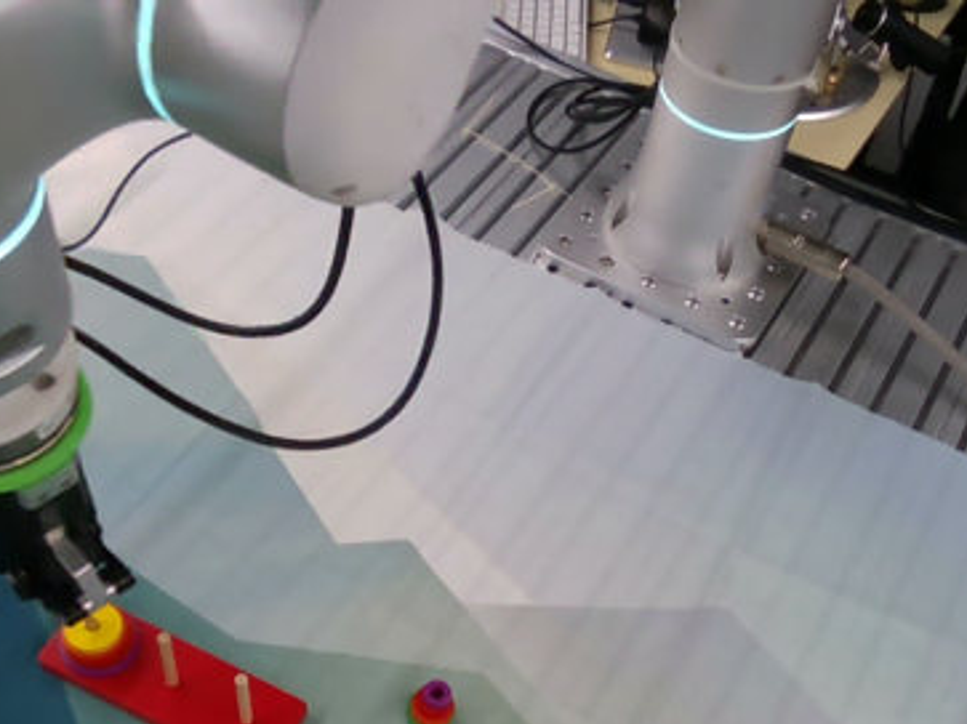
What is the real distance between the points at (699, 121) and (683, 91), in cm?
2.8
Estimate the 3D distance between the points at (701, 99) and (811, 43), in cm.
9.6
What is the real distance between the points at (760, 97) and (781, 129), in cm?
4.9
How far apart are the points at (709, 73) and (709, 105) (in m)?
0.028
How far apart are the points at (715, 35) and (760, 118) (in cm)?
8.3
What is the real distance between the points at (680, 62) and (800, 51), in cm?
9.9
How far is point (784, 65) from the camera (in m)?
0.966
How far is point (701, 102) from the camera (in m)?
1.005
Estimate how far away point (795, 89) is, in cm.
99.5
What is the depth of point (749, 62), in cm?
96.2
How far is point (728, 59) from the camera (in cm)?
96.6
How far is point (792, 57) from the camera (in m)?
0.962
